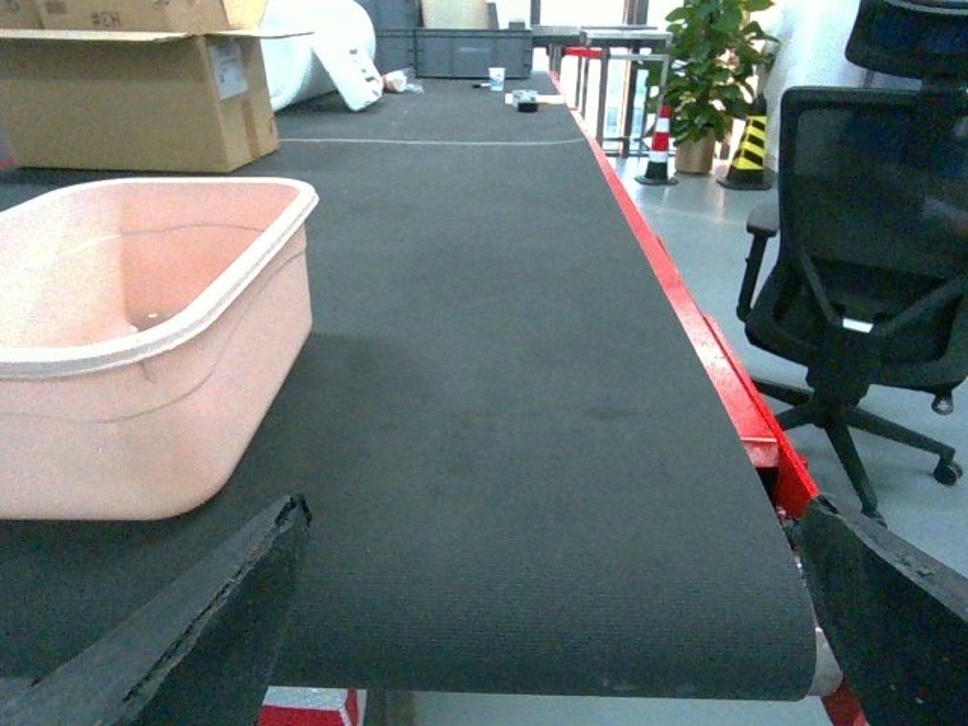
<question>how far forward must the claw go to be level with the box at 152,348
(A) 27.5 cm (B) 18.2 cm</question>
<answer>(B) 18.2 cm</answer>
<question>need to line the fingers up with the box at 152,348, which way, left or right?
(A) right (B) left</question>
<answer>(B) left</answer>
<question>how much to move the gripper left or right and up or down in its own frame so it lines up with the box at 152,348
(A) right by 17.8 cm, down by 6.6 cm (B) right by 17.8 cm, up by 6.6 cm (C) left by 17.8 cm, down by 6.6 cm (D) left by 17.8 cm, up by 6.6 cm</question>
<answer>(C) left by 17.8 cm, down by 6.6 cm</answer>
